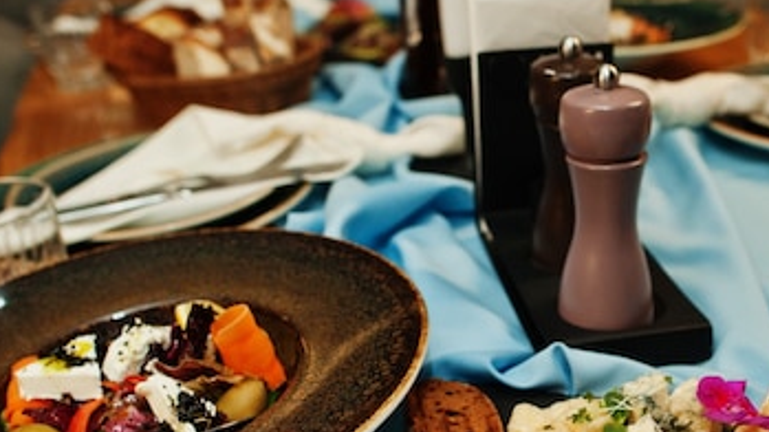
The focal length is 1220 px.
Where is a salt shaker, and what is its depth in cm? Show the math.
Pixel: (604, 206)
Opposite edges: (607, 65), (607, 329)
Size in the image = 329 − 65 = 264 px
Actual size ≈ 16.1 cm
Distance = focal length × actual size / size in the image = 1220 × 16.1 / 264 = 74.4 cm
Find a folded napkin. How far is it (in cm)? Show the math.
Pixel: (247, 155)
Opposite edges: (58, 199), (459, 120)
Size in the image = √((459 − 58)² + (199 − 120)²) = 409 px
Actual size ≈ 33.0 cm
Distance = focal length × actual size / size in the image = 1220 × 33.0 / 409 = 98.4 cm
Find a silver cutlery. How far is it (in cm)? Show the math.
Pixel: (208, 184)
Opposite edges: (60, 217), (347, 159)
Size in the image = √((347 − 60)² + (217 − 159)²) = 293 px
Actual size ≈ 22.7 cm
Distance = focal length × actual size / size in the image = 1220 × 22.7 / 293 = 94.5 cm
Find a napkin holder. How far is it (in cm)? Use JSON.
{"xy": [521, 166], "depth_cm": 89.9}
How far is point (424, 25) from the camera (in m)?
1.132
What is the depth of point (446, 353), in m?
0.743
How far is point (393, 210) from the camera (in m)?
0.918
